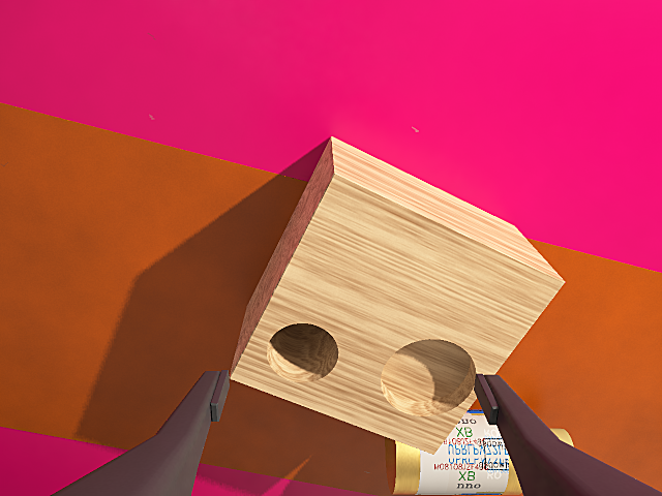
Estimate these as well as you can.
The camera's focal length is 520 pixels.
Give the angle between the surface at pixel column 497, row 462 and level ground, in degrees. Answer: 31
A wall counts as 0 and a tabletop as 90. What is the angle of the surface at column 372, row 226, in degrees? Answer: 90
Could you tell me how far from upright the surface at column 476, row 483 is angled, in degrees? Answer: 90
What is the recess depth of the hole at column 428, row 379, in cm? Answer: 1.2
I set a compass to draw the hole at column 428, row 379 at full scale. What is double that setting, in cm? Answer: 5.0
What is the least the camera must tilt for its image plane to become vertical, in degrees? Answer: 66
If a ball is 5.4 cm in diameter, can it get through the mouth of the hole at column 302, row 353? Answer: no
